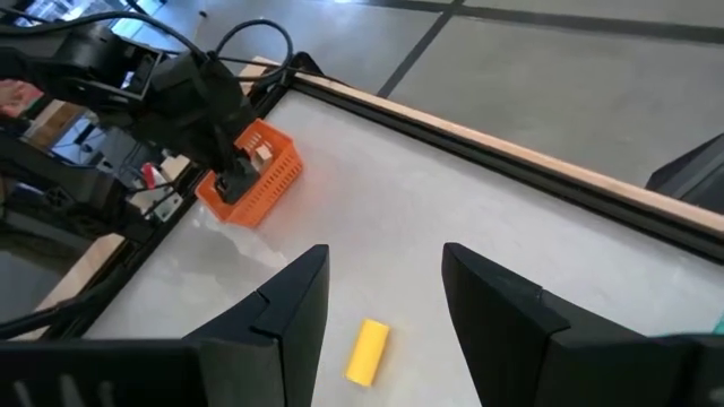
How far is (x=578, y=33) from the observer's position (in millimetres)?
1518

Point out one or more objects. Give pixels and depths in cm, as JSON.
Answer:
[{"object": "yellow block", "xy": [367, 351], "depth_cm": 37.7}]

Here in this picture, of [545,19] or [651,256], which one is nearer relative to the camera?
[651,256]

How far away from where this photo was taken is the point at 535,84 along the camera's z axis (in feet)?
4.90

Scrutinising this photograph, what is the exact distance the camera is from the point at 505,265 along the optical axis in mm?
382

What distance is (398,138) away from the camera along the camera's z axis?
53.0 centimetres

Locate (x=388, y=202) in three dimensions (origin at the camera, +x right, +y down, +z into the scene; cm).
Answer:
(3.8, 0.5, 48.6)

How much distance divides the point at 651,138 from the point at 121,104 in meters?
1.45

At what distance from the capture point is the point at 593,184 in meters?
0.38

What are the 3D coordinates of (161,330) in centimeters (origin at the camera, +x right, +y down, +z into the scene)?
(-30.8, 20.4, 56.3)

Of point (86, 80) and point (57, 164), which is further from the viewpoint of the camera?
point (57, 164)

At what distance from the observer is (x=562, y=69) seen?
1.47m

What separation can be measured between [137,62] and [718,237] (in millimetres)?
572

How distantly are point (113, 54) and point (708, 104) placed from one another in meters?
1.58

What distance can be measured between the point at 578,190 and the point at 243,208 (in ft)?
1.40

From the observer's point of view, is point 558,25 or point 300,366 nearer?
point 300,366

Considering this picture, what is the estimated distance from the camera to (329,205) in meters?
0.53

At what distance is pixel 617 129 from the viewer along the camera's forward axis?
1.25 m
